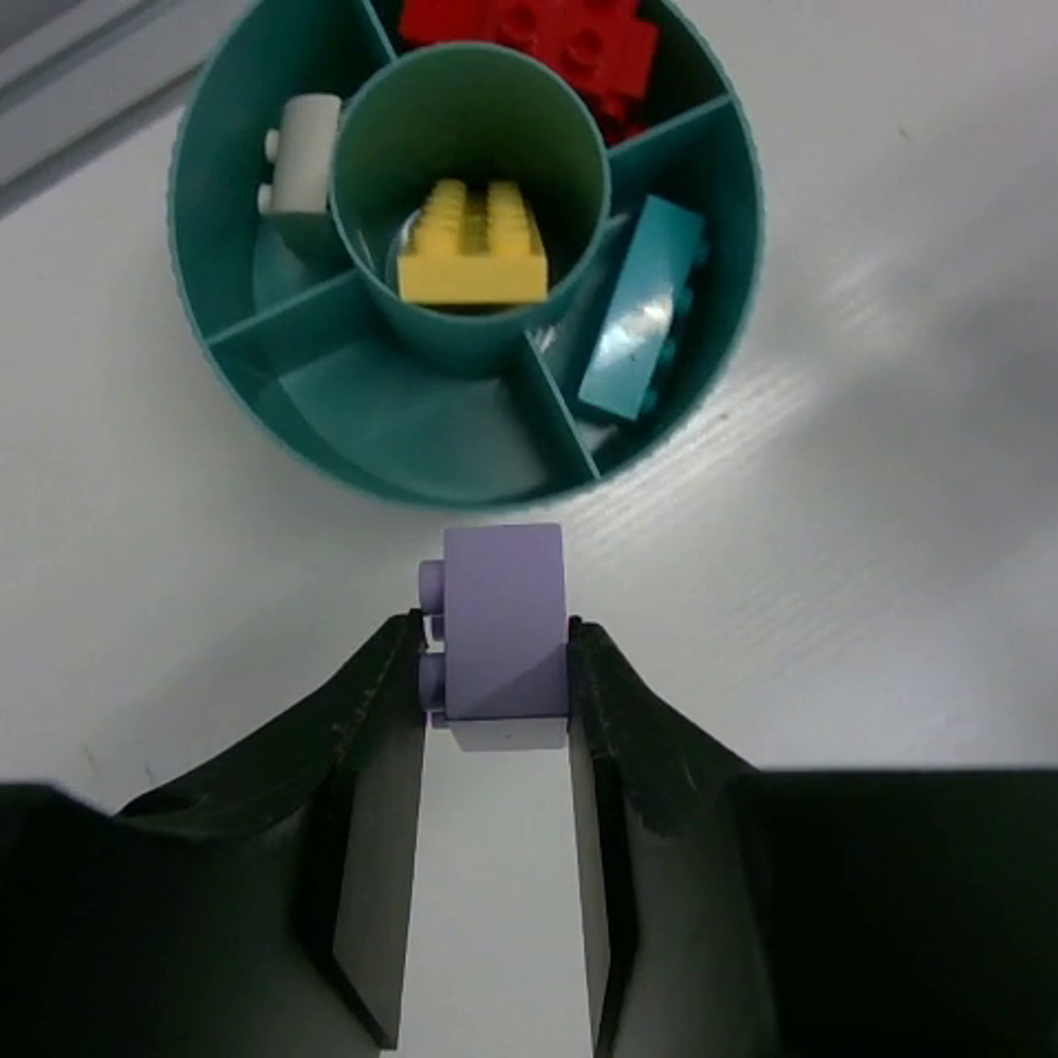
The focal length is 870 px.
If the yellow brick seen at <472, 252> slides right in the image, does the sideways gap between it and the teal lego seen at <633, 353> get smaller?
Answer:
yes
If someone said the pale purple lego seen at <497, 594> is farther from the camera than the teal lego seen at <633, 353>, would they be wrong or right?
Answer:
wrong
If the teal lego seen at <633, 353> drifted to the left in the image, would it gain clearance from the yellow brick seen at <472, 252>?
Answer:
no
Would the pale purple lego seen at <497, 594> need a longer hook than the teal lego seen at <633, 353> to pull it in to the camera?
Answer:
no
